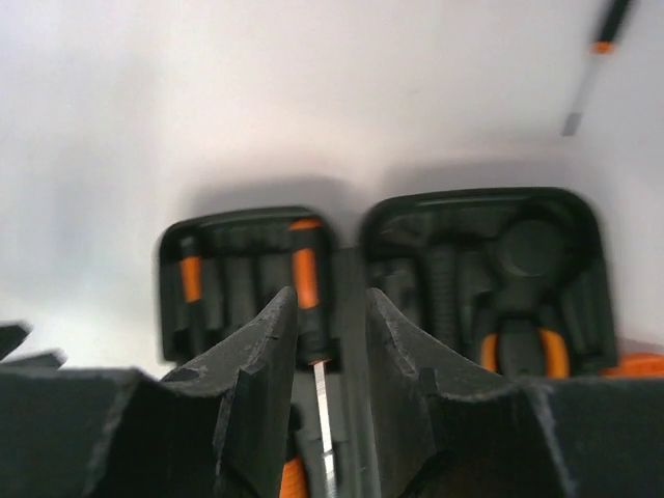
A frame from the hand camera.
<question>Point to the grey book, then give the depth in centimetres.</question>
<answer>I can't see the grey book here.</answer>
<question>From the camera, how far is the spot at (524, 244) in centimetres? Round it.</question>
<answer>The camera is 24 centimetres from the spot at (524, 244).</answer>
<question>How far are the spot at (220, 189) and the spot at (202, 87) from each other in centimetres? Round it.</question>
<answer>Just about 8 centimetres.</answer>
